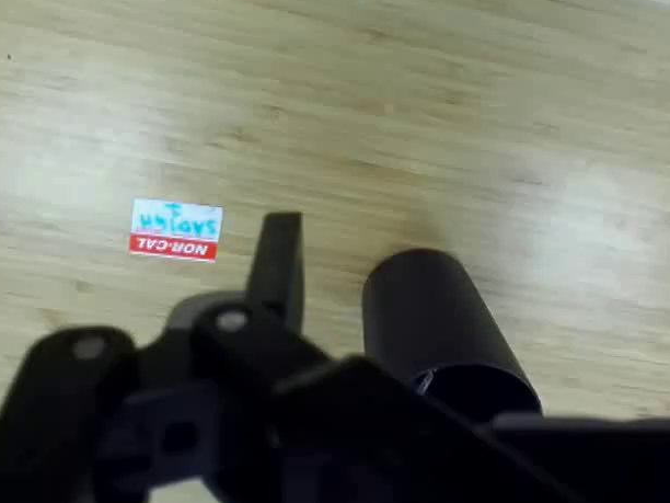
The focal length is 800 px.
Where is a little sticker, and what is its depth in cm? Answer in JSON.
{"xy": [173, 225], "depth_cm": 47.2}
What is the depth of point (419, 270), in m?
0.473
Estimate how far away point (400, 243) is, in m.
0.497
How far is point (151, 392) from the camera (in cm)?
10.9
